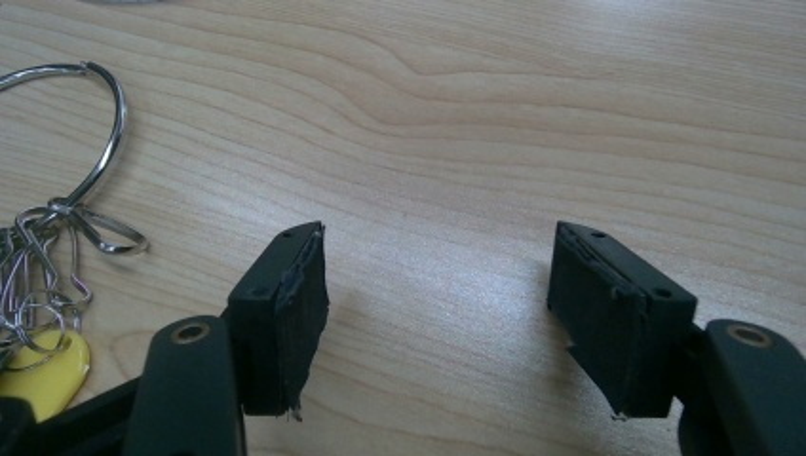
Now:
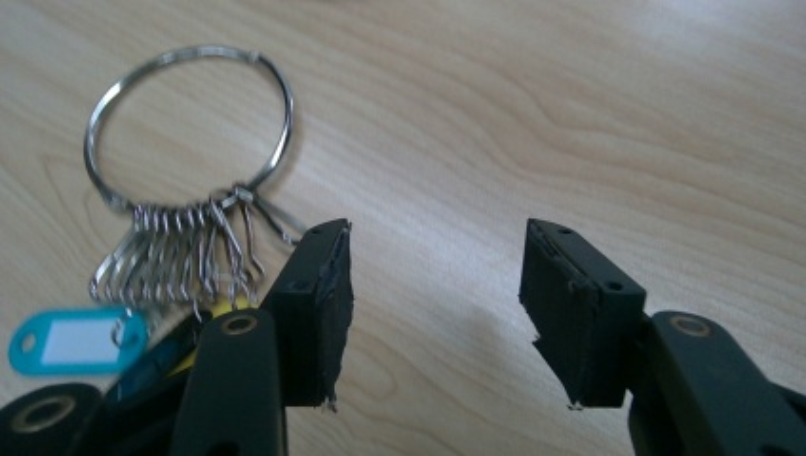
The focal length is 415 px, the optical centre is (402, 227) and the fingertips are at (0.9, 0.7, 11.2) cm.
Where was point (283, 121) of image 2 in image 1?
[113, 124]
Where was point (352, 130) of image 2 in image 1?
[195, 120]
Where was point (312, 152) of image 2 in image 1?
[150, 152]
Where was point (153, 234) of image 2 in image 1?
out of view
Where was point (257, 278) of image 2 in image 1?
[79, 300]
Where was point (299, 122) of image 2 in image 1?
[134, 123]
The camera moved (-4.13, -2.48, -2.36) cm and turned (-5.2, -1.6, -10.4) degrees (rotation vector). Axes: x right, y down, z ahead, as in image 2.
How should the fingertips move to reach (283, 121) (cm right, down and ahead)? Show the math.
In image 1: (113, 124)
Lens distortion: small
Without the rotation = (113, 124) rotated by (5.2, 1.6, 10.4) degrees = (148, 35)
Shift in x = 148 - 283 = -135 px
Pixels from centre = 148 - 402 = -254 px
Depth = (focal length * move right - pixels from centre * move ahead) / shift = (415 * (-4.13) - (-254) * (-2.36)) / (-135) = (-1713.95 - 599.44) / (-135) = -2313.39 / (-135) = 17.1 cm
Right of the camera = (x - centre x) * depth / focal length = (283 - 402) * 17.1 / 415 = -4.9 cm
Down from the camera = (y - centre y) * depth / focal length = (121 - 227) * 17.1 / 415 = -4.4 cm
From the fingertips = (right, down, depth) - fingertips = (-4.9, -4.4, 17.1) - (0.9, 0.7, 11.2) = (-5.8, -5.1, 5.9) cm
Would closing now pinch that exact spot? no
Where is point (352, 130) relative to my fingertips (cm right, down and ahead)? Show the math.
In image 1: (195, 120)
Lens distortion: small
Without the rotation = (195, 120) rotated by (5.2, 1.6, 10.4) degrees = (229, 45)
Shift in x = 229 - 352 = -123 px
Pixels from centre = 229 - 402 = -173 px
Depth = (focal length * move right - pixels from centre * move ahead) / shift = (415 * (-4.13) - (-173) * (-2.36)) / (-123) = (-1713.95 - 408.28) / (-123) = -2122.23 / (-123) = 17.3 cm
Right of the camera = (x - centre x) * depth / focal length = (352 - 402) * 17.3 / 415 = -2.1 cm
Down from the camera = (y - centre y) * depth / focal length = (130 - 227) * 17.3 / 415 = -4.0 cm
From the fingertips = (right, down, depth) - fingertips = (-2.1, -4.0, 17.3) - (0.9, 0.7, 11.2) = (-3.0, -4.7, 6.1) cm
Would closing now pinch that exact spot? no
